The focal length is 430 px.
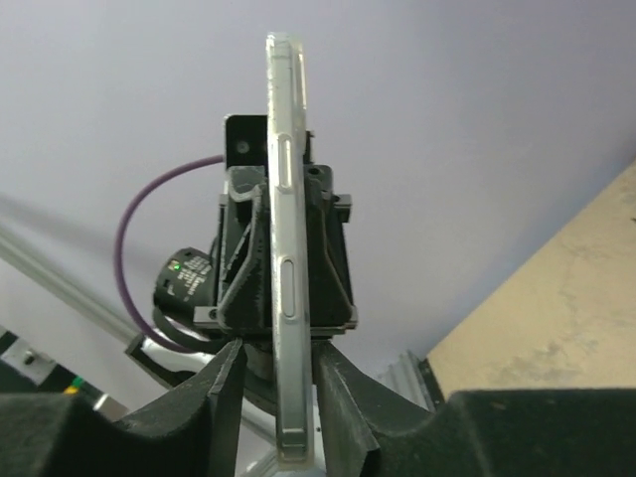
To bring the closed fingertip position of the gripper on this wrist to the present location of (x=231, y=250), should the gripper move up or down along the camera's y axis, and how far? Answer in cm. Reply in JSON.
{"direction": "up", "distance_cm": 2.2}

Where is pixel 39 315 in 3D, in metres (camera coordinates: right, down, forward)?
(-0.675, 0.186, 0.987)

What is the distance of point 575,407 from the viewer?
0.114ft

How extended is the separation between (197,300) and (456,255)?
561 millimetres

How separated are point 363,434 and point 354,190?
66.9 centimetres

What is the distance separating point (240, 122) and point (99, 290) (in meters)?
0.636

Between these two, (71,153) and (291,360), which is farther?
(71,153)

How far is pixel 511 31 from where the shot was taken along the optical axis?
25.58 inches

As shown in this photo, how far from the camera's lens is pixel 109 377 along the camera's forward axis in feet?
3.410

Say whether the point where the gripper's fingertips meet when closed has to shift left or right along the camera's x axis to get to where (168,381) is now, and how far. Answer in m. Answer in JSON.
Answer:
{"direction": "left", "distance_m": 0.173}

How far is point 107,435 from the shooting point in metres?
0.035

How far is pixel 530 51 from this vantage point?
658mm

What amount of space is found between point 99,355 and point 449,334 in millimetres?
812

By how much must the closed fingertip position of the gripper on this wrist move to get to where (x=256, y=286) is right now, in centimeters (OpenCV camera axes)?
(-1.2, -0.8, 2.9)

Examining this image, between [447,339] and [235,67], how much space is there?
1.885ft

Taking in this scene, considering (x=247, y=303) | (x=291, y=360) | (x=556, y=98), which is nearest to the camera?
(x=291, y=360)

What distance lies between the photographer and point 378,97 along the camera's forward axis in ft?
2.222

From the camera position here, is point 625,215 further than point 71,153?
No

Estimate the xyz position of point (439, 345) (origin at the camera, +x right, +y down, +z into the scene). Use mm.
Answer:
(212, 188, 771)

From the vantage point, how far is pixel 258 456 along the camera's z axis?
1058 millimetres

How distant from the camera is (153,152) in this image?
2.298 ft

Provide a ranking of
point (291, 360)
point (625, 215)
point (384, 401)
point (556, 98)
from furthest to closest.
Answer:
point (556, 98)
point (625, 215)
point (291, 360)
point (384, 401)

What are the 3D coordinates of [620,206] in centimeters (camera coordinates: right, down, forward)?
(43.2, -4.6, 64.5)

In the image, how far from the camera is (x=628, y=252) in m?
0.580

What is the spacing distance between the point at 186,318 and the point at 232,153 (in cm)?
12.2

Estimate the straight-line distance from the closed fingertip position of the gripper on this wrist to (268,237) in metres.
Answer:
0.030

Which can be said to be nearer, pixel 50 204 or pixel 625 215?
pixel 625 215
